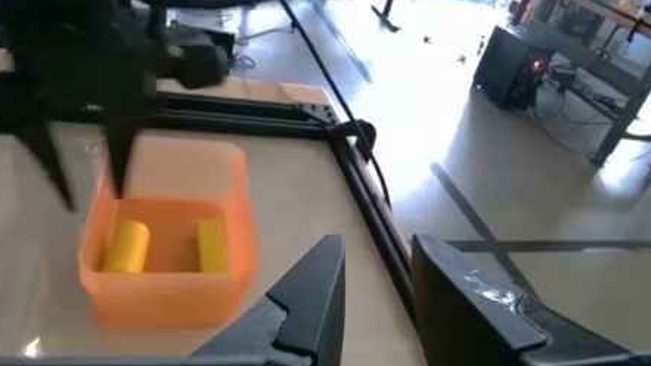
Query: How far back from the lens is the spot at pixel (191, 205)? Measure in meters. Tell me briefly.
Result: Approximately 0.50 m.
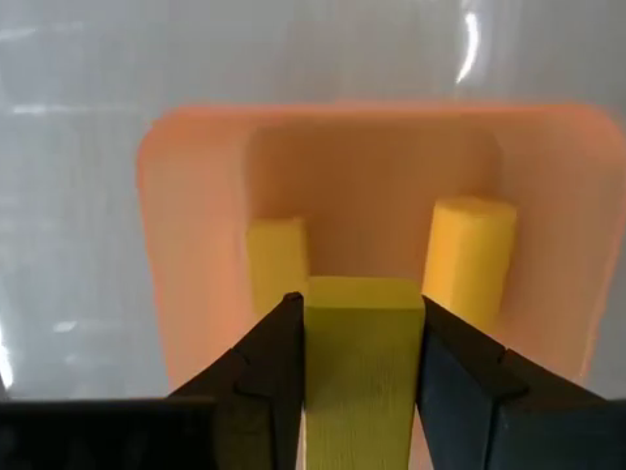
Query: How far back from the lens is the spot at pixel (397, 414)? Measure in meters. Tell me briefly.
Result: Approximately 0.10 m.
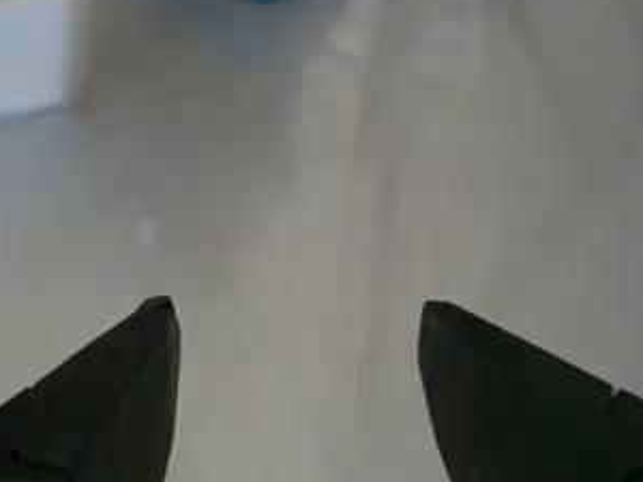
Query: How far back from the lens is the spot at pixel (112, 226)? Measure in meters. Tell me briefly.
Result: Approximately 0.35 m.
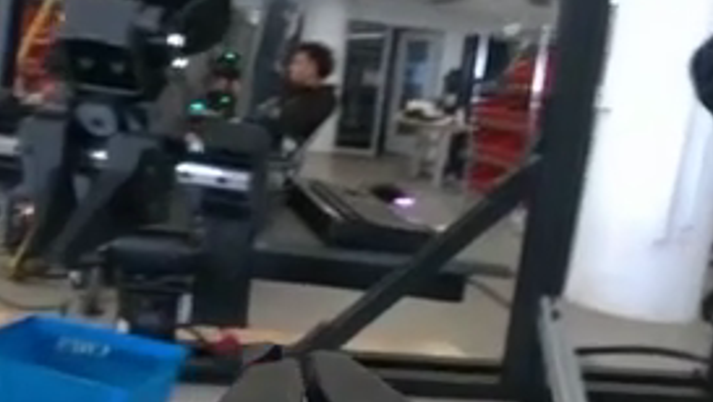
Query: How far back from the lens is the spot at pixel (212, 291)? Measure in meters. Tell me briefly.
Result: Approximately 0.83 m.
